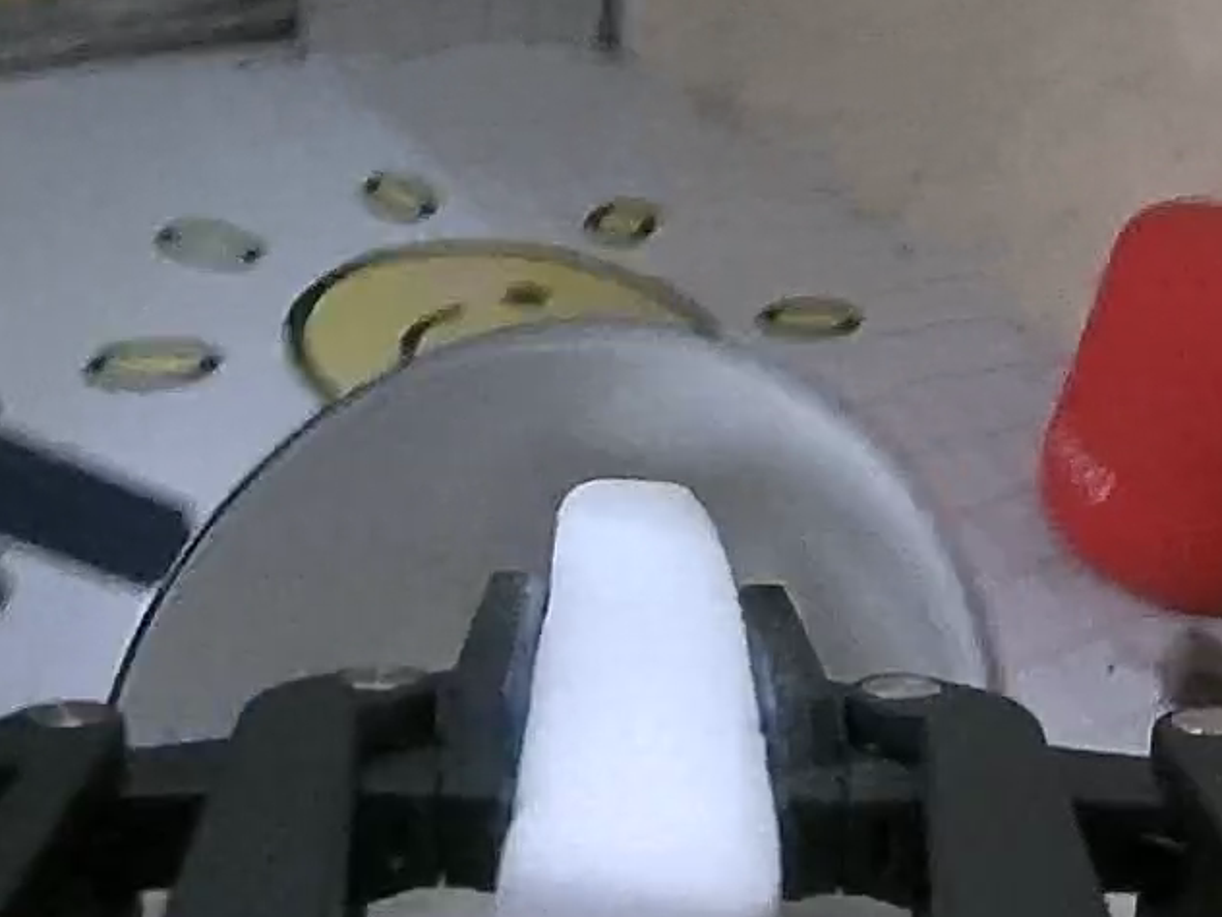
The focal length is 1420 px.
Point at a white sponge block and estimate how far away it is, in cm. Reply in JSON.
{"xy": [640, 830], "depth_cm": 7.8}
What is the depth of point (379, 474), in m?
0.155
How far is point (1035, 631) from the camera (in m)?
0.286
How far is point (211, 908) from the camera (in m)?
0.061
